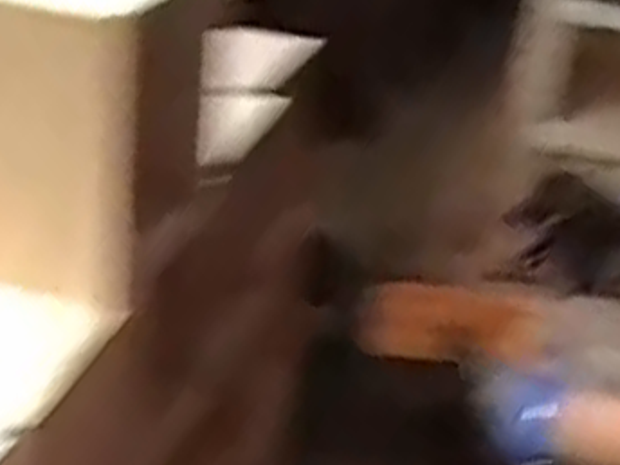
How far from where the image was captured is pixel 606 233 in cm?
101.8

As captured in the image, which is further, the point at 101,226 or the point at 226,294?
the point at 226,294

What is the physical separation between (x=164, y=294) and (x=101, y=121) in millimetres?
203

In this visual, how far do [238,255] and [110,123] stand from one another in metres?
0.300

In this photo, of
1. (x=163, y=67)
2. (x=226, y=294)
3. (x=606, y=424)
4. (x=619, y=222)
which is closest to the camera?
(x=163, y=67)

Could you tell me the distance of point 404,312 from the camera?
1.114 metres

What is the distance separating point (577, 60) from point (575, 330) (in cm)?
79.2

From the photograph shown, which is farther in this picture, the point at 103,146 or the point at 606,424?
the point at 606,424

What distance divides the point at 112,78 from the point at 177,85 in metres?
0.114

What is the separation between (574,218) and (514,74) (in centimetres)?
127.6

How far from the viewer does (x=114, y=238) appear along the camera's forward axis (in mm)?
521

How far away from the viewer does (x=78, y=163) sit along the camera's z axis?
1.652 feet

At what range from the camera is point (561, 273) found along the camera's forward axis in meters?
1.020

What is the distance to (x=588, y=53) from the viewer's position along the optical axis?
196.9 cm

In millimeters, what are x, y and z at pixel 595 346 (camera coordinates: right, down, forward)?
(274, 110, 1312)

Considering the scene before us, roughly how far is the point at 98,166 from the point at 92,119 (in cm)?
1.9

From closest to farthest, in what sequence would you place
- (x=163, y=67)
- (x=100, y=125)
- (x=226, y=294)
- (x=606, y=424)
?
(x=100, y=125)
(x=163, y=67)
(x=226, y=294)
(x=606, y=424)

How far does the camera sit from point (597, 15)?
189.2 centimetres

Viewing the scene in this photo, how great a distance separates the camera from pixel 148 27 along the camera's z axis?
57.3 cm

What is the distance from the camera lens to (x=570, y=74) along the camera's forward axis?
2064mm

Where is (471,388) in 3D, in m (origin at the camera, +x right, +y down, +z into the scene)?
(0.119, 0.116, 1.006)

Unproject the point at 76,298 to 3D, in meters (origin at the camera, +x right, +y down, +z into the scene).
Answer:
(-0.093, 0.026, 0.528)

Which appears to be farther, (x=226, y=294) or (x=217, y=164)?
(x=226, y=294)
